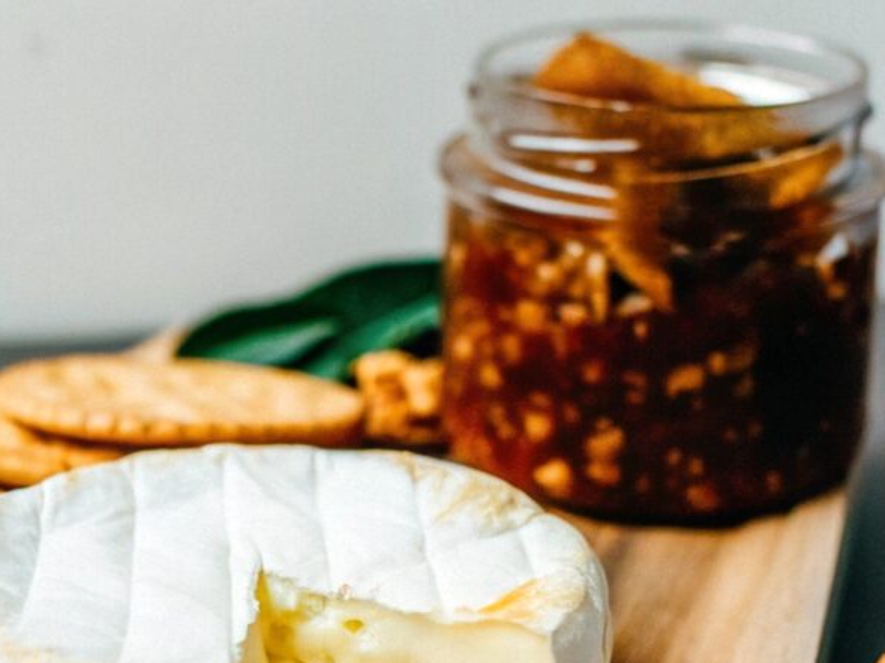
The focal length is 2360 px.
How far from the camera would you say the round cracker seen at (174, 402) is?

approx. 43.2 cm

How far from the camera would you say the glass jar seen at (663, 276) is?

approx. 39.2 cm

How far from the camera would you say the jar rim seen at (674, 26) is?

approx. 43.8 cm

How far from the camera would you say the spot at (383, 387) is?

approx. 45.3 cm

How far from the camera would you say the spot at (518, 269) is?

approx. 40.5 cm

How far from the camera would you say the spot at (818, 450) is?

approx. 41.4 cm

